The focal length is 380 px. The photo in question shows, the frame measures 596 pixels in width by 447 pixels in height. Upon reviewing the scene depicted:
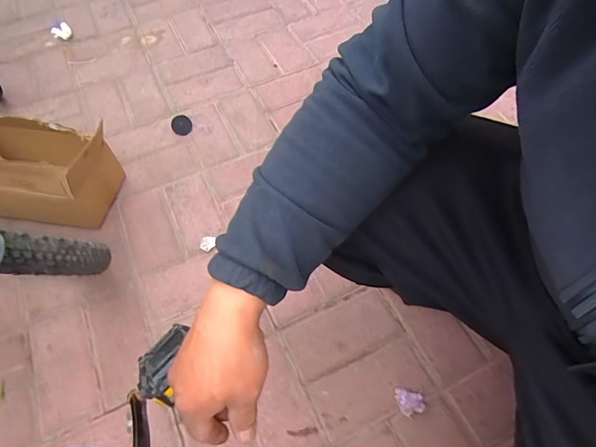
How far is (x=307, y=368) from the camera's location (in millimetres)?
635

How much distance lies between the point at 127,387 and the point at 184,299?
0.538 ft

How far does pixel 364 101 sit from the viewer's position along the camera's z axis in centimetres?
31.6

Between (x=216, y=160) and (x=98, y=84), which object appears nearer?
(x=216, y=160)

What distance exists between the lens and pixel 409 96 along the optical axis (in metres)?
0.292

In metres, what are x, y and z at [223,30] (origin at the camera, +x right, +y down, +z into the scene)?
(-0.210, -0.545, 1.075)

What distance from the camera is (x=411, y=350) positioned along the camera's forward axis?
0.657 meters

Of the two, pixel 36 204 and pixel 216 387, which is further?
pixel 36 204

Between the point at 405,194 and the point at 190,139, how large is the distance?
643 millimetres

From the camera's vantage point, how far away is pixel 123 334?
2.077 ft

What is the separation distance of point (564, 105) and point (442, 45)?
0.092m

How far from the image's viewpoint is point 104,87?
964 mm

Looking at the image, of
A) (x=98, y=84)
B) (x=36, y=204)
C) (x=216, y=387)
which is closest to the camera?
(x=216, y=387)

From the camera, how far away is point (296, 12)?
1.113m

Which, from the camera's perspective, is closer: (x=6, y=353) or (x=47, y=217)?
(x=6, y=353)

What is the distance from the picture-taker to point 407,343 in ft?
2.166

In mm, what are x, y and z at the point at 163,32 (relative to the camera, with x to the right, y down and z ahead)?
(-374, -528, 1052)

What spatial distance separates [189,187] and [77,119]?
0.361m

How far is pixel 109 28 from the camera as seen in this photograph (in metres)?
1.040

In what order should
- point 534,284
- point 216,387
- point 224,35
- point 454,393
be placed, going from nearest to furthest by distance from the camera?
point 216,387, point 534,284, point 454,393, point 224,35

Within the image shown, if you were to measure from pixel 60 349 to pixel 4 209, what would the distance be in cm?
30.6

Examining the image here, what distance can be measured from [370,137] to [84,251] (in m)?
0.410

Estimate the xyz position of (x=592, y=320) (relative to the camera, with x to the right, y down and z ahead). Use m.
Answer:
(0.182, 0.060, 0.237)
